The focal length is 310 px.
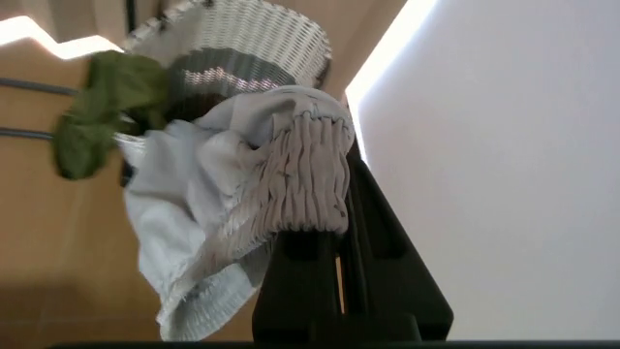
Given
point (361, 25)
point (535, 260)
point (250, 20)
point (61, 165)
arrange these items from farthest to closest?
point (361, 25) → point (250, 20) → point (535, 260) → point (61, 165)

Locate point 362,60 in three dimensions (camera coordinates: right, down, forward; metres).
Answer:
(0.189, -0.414, 1.123)

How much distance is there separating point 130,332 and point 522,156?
0.891 metres

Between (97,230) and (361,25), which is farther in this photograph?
(361,25)

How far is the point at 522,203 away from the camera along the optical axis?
2.033 ft

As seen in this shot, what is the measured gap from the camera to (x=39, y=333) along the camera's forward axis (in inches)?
23.91

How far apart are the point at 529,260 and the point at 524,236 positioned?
0.046m

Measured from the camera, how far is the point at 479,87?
735mm

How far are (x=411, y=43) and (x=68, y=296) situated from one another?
1.069m

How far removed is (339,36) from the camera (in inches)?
42.81

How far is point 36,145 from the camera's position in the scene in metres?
0.755

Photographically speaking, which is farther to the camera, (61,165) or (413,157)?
(413,157)

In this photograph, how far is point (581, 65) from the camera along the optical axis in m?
0.557

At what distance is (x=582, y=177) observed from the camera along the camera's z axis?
53.6 cm

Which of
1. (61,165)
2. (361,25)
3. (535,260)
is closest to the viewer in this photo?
(61,165)

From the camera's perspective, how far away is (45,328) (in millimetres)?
613

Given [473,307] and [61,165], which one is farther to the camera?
[473,307]

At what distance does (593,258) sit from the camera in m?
0.509

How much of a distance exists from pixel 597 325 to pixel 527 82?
0.449 metres

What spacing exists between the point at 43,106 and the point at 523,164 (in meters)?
1.142

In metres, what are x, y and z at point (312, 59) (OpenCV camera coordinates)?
(0.006, -0.277, 0.746)

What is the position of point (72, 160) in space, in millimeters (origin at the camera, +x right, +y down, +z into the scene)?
(-335, -23, 439)

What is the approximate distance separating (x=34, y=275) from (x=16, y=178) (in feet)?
0.763
